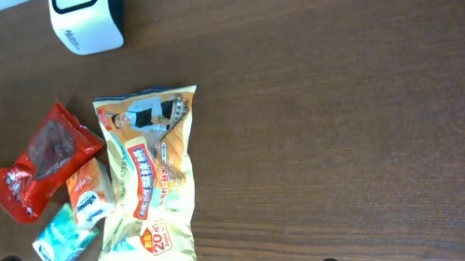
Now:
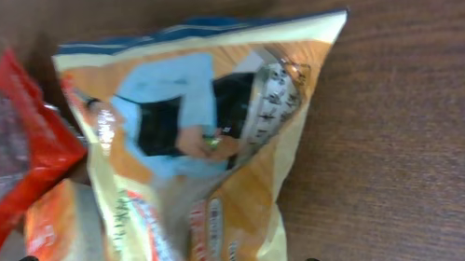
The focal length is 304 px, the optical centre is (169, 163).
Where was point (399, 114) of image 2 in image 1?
[226, 119]
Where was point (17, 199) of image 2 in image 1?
[63, 172]
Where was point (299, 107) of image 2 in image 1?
[187, 111]
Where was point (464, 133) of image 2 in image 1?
[243, 123]
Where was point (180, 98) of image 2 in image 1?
[150, 108]
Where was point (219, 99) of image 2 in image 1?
[163, 108]
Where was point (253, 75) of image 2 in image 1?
[172, 101]
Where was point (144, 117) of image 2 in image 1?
[137, 116]
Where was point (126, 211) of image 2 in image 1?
[125, 165]
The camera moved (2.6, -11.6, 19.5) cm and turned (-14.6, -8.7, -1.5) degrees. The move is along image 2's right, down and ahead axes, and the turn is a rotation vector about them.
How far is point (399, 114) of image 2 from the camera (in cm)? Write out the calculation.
Match in image 1: (226, 119)
Lens distortion: small
Corrected for the turn = (226, 119) rotated by (14.6, 8.7, 1.5) degrees = (285, 33)
Disparity in x = 285 - 399 = -114 px
Pixels from centre = 285 - 169 = 116 px
Depth = (focal length · move right - pixels from centre · move ahead) / disparity = (304 · 2.6 - 116 · 19.5) / (-114) = (790.4 - 2262) / (-114) = -1471.6 / (-114) = 12.9 cm
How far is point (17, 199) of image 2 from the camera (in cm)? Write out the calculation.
Match in image 1: (63, 172)
Lens distortion: small
Corrected for the turn = (63, 172) rotated by (14.6, 8.7, 1.5) degrees = (112, 92)
Disparity in y = 92 - 199 = -107 px
Pixels from centre = 92 - 163 = -71 px
Depth = (focal length · move down - pixels from centre · move ahead) / disparity = (304 · (-11.6) - (-71) · 19.5) / (-107) = (-3526.4 - (-1384.5)) / (-107) = -2141.9 / (-107) = 20.0 cm
